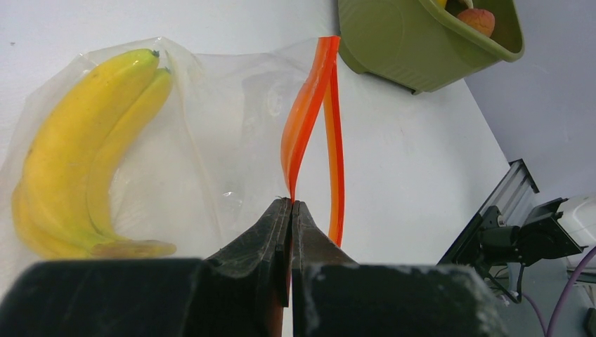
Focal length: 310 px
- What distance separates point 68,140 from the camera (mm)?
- Maybe 243 mm.
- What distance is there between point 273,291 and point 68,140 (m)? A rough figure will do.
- I'd say 0.25 m.
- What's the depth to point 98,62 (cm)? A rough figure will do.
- That's 30 cm.
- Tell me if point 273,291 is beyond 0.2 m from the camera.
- no
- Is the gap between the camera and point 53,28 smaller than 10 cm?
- no
